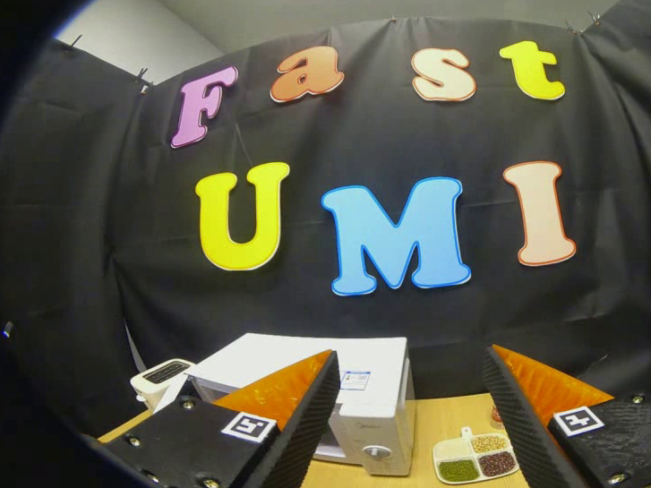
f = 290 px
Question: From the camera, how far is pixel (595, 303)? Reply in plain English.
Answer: Roughly 47.7 centimeters.

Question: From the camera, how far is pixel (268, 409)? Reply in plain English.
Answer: Roughly 9.1 centimeters.

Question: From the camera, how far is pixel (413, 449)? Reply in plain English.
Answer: Roughly 43.5 centimeters.

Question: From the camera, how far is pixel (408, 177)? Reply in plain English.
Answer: Roughly 65.3 centimeters.

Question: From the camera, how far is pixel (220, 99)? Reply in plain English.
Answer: Roughly 78.4 centimeters.

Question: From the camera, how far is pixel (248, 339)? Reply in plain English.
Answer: Roughly 64.2 centimeters.

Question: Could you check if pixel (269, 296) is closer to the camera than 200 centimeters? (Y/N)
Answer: Y

